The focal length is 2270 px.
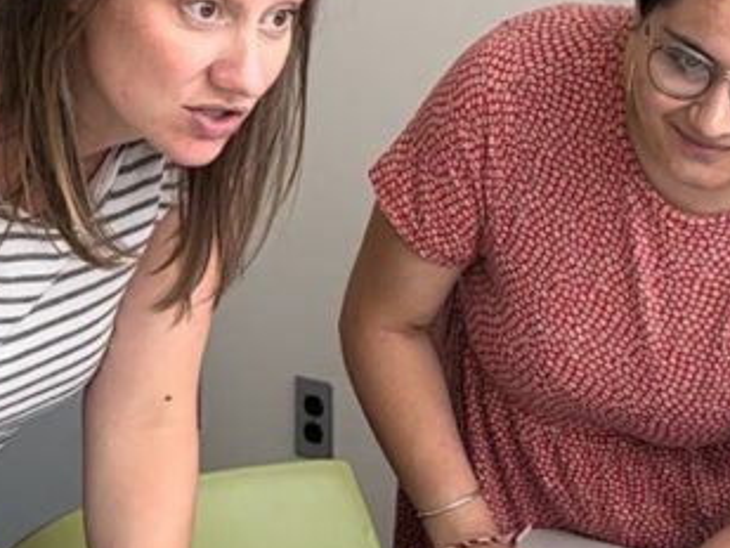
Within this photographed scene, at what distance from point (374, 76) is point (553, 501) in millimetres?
1277

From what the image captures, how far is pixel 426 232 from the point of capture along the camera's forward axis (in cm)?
221

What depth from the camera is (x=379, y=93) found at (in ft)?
11.3

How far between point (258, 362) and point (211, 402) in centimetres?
13

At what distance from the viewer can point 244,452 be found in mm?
3747

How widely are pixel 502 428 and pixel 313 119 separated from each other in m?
1.32

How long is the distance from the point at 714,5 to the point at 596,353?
0.38 m

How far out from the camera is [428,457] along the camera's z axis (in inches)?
87.6

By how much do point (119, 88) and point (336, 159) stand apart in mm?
1935

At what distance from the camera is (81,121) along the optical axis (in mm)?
1651

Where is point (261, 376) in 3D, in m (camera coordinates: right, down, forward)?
(-0.17, 0.17, 3.69)

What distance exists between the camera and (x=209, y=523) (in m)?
2.11

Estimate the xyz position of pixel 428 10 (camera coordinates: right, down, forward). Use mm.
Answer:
(94, -385, 3330)

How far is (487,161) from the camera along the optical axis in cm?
219

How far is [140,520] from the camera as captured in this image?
185cm

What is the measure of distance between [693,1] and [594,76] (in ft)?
0.69

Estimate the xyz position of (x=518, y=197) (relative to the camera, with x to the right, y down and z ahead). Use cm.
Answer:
(15, -7, 218)

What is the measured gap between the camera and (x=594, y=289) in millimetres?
2159
